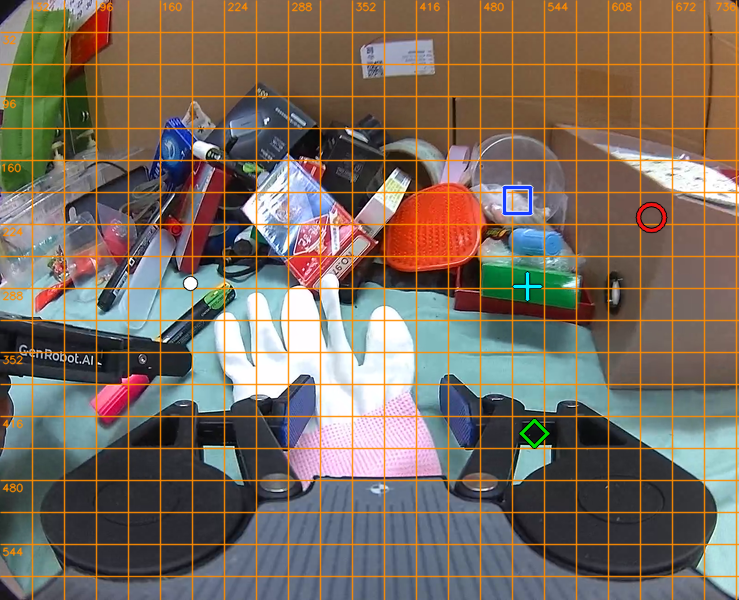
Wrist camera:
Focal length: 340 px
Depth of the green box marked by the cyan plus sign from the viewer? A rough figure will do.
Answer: 7 inches
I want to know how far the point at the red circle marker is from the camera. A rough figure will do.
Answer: 5 inches
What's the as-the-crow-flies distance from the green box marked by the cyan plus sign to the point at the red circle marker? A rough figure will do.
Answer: 3 inches
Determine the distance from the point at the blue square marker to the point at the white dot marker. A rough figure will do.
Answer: 11 inches
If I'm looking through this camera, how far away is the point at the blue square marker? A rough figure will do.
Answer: 9 inches
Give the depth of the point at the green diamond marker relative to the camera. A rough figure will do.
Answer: 3 inches
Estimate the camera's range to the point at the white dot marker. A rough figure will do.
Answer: 11 inches
